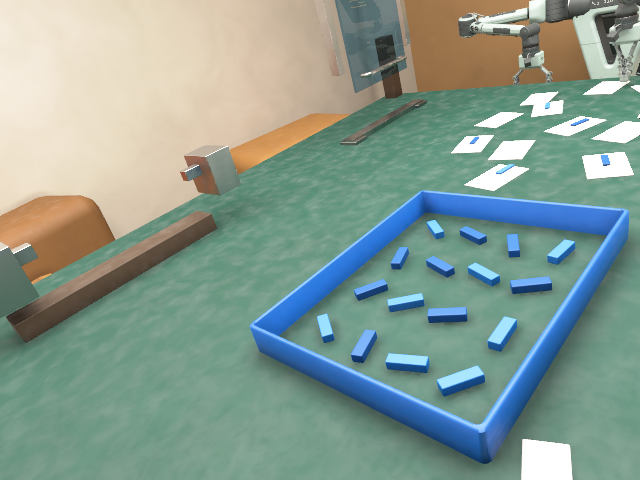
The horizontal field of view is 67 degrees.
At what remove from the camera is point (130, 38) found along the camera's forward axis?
248.2 cm

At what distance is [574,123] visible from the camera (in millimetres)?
1382

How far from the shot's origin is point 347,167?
157.5cm

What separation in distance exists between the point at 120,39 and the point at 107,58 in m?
0.125

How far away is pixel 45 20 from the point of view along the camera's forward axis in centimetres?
220.4

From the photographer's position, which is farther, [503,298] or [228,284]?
[228,284]

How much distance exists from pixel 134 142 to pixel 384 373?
7.476 feet

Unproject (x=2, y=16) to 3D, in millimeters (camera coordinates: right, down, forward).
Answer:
(-1384, -974, 2088)

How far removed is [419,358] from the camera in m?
0.703

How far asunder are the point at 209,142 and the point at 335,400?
2.455 meters

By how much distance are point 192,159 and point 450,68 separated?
6.862 ft

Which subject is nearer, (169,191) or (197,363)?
(197,363)

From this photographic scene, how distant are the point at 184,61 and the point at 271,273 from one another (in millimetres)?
2069

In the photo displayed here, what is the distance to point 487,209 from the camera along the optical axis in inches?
40.38

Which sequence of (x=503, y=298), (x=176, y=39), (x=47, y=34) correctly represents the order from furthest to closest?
(x=176, y=39)
(x=47, y=34)
(x=503, y=298)

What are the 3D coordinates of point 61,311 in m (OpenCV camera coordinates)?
(-0.606, 0.168, 1.122)

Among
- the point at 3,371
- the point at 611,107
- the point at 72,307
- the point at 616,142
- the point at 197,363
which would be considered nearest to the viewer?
the point at 197,363

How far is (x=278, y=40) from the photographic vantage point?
3.148m

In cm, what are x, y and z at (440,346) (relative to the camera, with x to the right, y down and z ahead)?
(18.5, 16.4, 73.6)

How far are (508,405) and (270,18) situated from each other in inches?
119.61

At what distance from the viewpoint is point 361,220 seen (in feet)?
3.928

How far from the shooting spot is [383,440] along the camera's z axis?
613 mm

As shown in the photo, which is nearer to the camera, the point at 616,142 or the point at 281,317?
the point at 281,317
